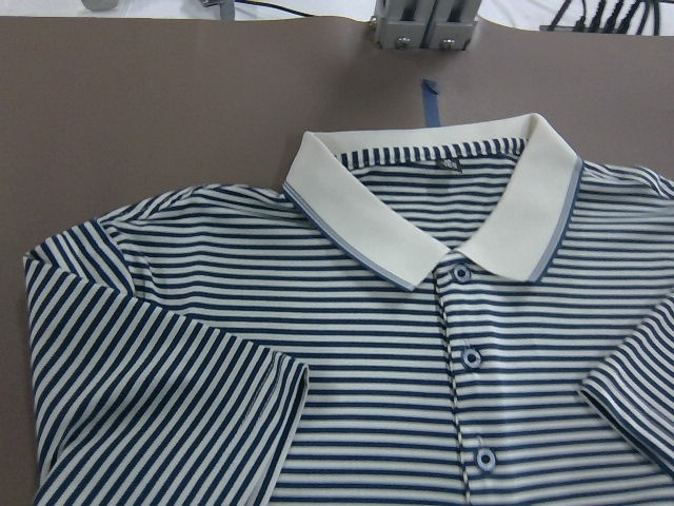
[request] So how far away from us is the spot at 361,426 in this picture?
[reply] 24.7 centimeters
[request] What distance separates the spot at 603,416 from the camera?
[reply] 26.0 centimeters
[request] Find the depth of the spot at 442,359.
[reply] 26.6 centimeters
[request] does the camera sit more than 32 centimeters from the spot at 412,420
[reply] no
